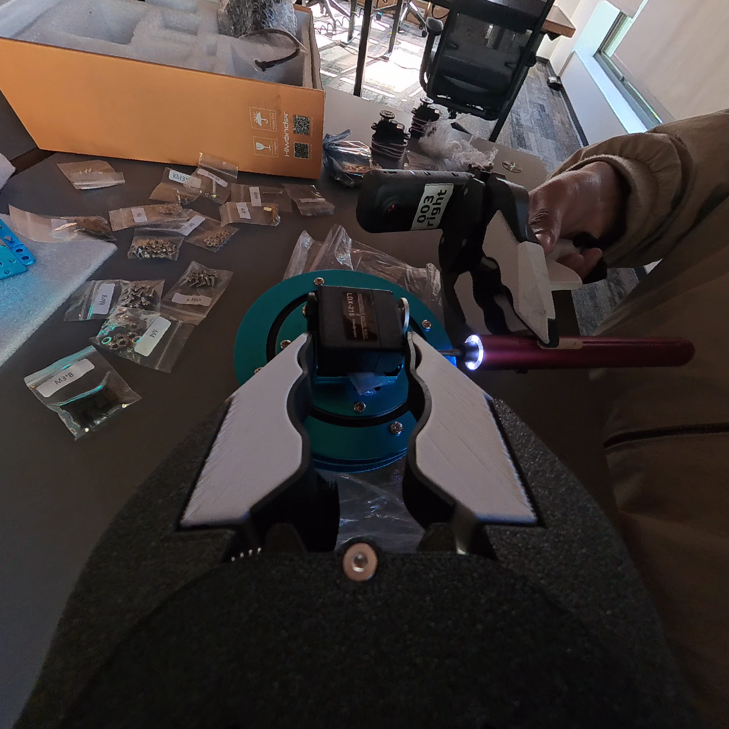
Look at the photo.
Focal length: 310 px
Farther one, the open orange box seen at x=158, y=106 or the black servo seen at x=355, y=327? open orange box
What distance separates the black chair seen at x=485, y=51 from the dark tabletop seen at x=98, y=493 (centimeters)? 241.5
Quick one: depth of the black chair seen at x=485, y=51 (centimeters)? 163.6
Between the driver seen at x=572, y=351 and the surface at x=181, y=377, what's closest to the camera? driver seen at x=572, y=351
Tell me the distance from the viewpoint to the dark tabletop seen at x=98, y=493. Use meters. 0.173
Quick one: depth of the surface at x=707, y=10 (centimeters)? 202.2
